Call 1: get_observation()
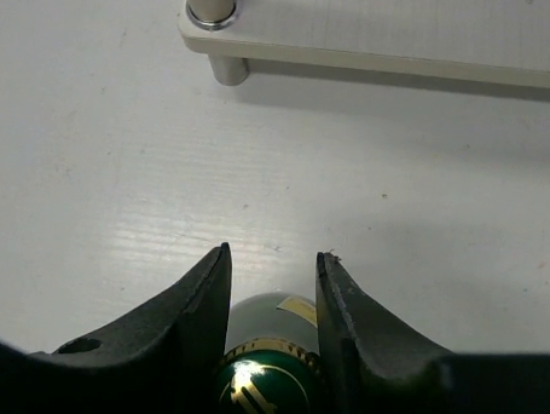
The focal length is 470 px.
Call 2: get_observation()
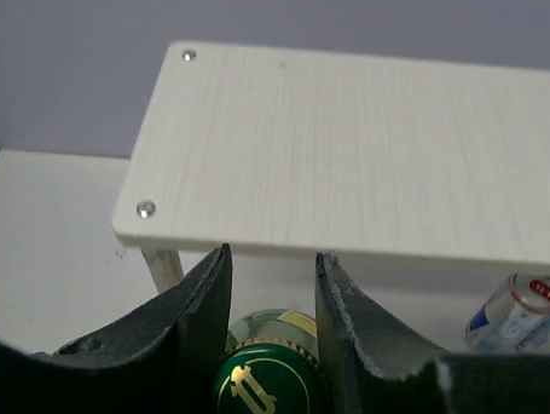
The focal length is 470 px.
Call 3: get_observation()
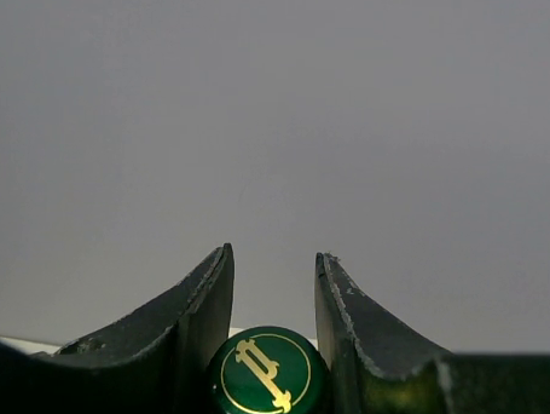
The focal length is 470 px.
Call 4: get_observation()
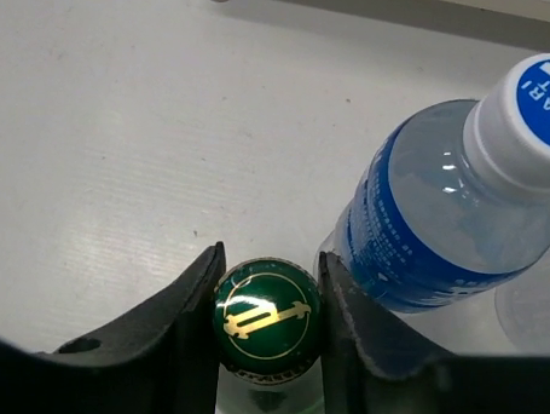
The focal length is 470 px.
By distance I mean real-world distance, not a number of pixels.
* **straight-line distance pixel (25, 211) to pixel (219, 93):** 14.6 cm
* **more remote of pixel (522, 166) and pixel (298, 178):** pixel (298, 178)
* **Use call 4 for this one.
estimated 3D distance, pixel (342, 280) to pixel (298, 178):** 20.5 cm
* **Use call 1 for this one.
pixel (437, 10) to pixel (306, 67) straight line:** 9.6 cm
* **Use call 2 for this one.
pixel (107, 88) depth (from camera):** 67.4 cm
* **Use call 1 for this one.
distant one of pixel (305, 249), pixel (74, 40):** pixel (74, 40)
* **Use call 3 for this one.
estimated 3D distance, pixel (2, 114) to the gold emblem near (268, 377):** 43.8 cm
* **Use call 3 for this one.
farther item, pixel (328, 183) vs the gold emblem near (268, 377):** pixel (328, 183)
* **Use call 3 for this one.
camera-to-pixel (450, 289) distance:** 51.6 cm
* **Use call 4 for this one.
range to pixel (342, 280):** 11.4 cm
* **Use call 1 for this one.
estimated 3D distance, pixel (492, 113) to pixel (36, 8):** 32.9 cm
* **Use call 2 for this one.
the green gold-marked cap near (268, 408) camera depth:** 9.3 cm
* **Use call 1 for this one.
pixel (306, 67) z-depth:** 32.2 cm
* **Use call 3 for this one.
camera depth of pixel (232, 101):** 40.1 cm
